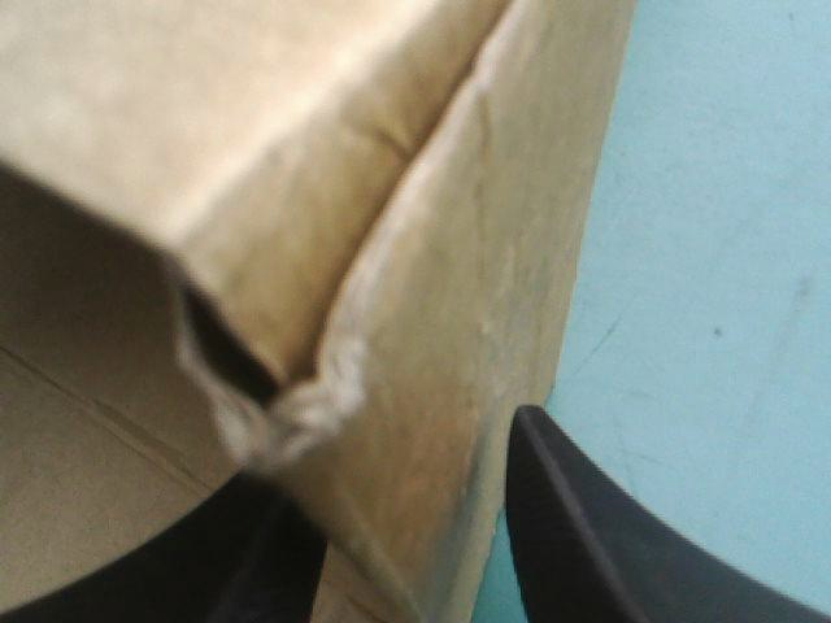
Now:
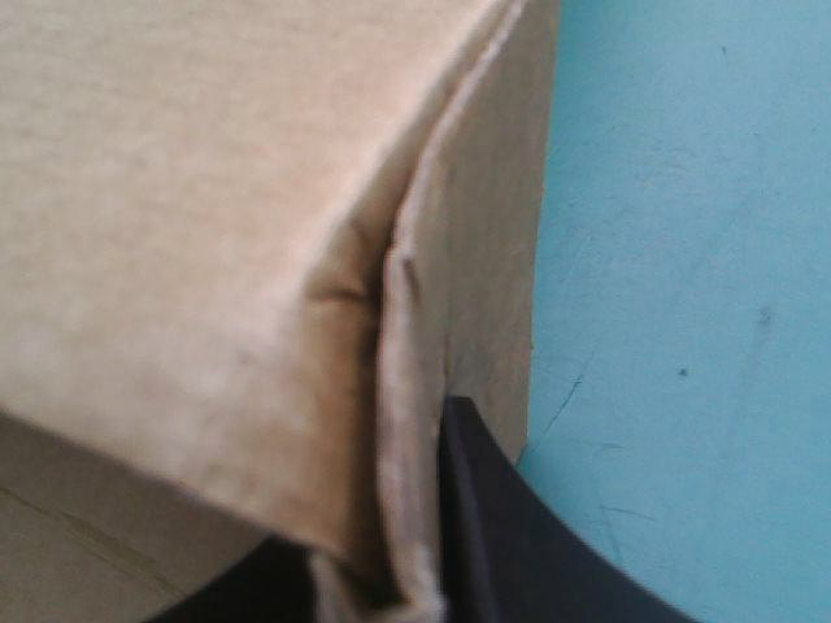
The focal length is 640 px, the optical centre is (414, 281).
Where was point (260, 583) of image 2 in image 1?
on the gripper
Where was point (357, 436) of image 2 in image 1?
moved
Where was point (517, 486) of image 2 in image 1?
on the gripper
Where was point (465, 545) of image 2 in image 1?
on the gripper
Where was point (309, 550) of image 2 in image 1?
on the gripper
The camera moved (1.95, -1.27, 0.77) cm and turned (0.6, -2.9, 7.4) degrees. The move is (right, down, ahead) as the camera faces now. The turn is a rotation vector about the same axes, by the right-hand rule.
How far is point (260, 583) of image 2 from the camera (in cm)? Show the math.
Match in image 1: it moves with the camera, so can't triangulate
Depth by eye: about 6.5 cm
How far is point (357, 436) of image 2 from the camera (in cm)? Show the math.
Match in image 1: it moved, so can't triangulate
Depth by eye: about 7.6 cm
